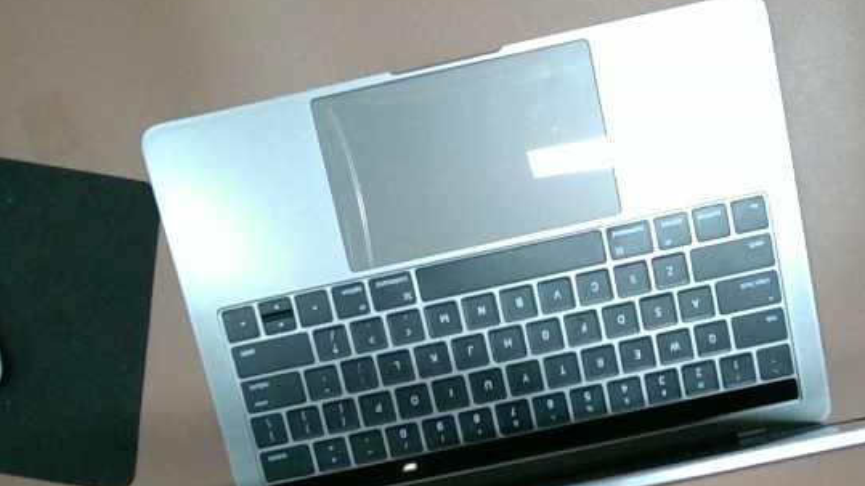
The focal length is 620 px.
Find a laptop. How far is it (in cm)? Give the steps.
Position in the image: (506, 273)
Opposite edges: (198, 341), (797, 211)
Size in pixels = sqrt((797 - 198)^2 + (341 - 211)^2) = 613 px
True size: about 30.0 cm
Distance = focal length * true size / size in pixels = 620 * 30.0 / 613 = 30.3 cm
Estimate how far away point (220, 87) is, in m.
0.302
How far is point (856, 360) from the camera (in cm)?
31.1
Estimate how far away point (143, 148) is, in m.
0.297
